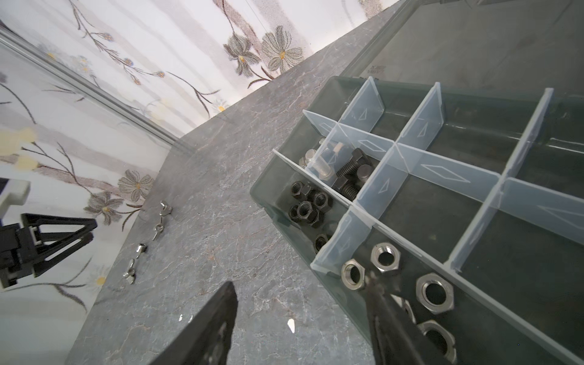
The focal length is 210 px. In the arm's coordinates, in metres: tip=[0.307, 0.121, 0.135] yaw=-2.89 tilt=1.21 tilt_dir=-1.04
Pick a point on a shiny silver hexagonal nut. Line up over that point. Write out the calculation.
Shiny silver hexagonal nut: at (435, 290)
Spot straight below the gripper: (384, 315)
Gap right in the picture: about 0.043 m
Gap up in the picture: about 0.012 m
Picture right, in the arm's axes = (cos(yaw), sin(yaw)) = (cos(-2.89), sin(-2.89)) = (-0.969, -0.249)
Picture up, in the arm's axes = (-sin(yaw), cos(yaw)) = (0.249, -0.969)
Move = gap right * picture right + gap up * picture up = 0.043 * (-0.969, -0.249) + 0.012 * (0.249, -0.969) = (-0.039, -0.022) m
Goal = tip + move = (0.307, 0.121) + (-0.039, -0.022) = (0.268, 0.099) m
Length of the move = sqrt((-0.039)^2 + (-0.022)^2) = 0.045 m
Lined up before the move (within 0.02 m)? 0.045 >= 0.02, so no
